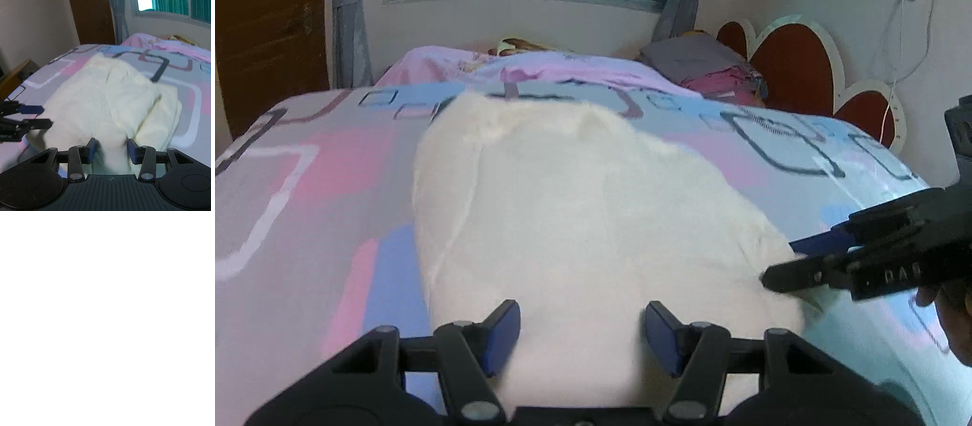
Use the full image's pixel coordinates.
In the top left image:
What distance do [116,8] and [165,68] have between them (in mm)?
1700

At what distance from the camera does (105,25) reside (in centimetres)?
177.4

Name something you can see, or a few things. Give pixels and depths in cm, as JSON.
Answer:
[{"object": "brown door", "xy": [94, 21], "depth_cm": 180.8}, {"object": "wooden cabinet", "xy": [14, 73], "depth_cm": 129.3}]

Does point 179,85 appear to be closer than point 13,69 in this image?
Yes

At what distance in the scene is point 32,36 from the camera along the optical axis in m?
1.505

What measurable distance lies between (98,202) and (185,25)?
1.990 meters

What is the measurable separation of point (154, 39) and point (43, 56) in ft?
5.983

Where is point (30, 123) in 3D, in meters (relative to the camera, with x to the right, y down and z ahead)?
(-0.121, 0.027, 0.167)

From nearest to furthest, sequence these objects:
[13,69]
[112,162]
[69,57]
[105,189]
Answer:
[105,189]
[112,162]
[69,57]
[13,69]

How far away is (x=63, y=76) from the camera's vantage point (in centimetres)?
42.1

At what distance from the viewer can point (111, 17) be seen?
5.317ft

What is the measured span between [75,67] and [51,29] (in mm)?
2011

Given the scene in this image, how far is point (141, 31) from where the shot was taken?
1.588 meters

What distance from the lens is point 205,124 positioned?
0.193 metres

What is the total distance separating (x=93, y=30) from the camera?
195.0 centimetres

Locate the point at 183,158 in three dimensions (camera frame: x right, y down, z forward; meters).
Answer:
(0.055, 0.037, 0.066)

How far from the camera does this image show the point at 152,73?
13.81 inches
